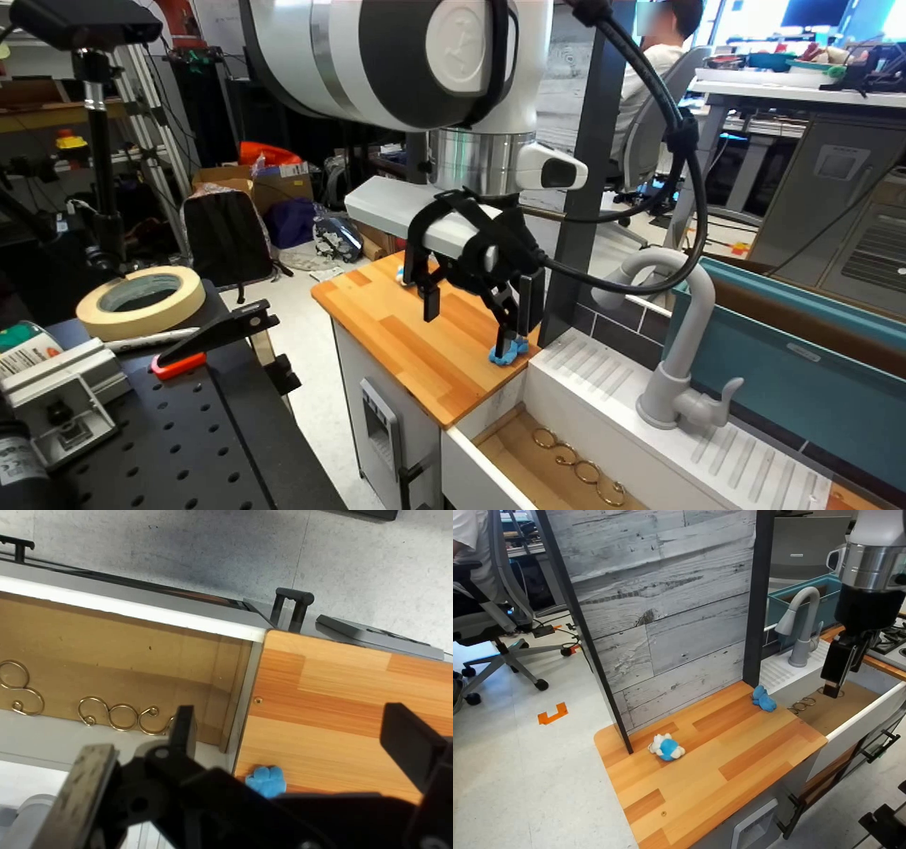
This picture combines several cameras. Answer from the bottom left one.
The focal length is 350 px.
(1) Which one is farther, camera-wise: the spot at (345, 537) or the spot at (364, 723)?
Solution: spot at (345, 537)
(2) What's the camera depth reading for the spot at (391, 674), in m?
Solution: 0.296
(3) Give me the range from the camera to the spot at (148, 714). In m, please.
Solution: 0.415
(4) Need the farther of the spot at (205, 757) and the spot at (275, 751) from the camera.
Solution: spot at (205, 757)
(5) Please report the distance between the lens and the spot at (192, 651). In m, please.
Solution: 0.391
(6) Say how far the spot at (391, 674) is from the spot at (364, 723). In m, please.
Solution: 0.049
